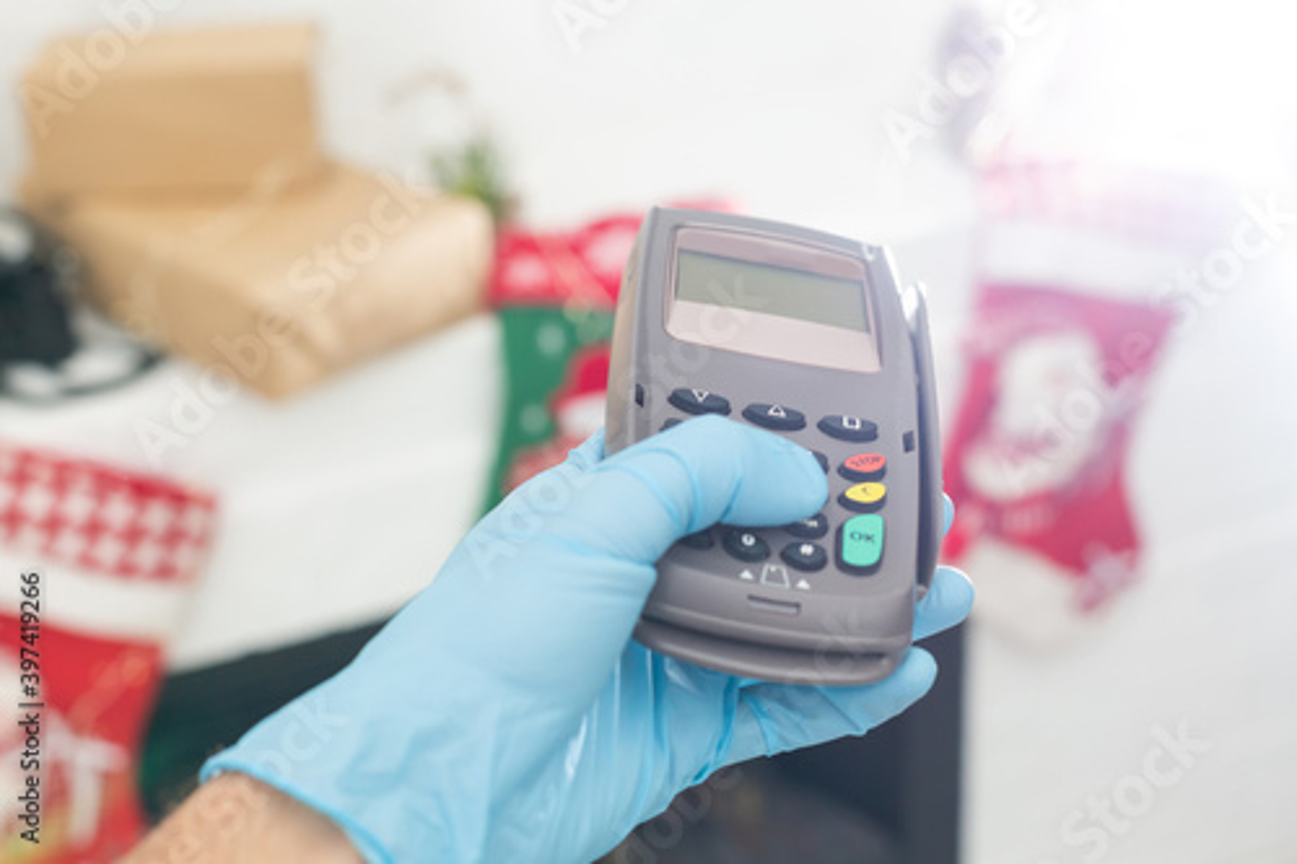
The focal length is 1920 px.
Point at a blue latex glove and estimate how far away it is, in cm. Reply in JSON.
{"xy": [566, 668], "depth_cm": 53.0}
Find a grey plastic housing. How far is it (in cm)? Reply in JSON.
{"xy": [885, 395], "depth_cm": 55.4}
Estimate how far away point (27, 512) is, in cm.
73.9
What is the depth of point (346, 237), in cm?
77.5
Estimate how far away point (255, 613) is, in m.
0.80
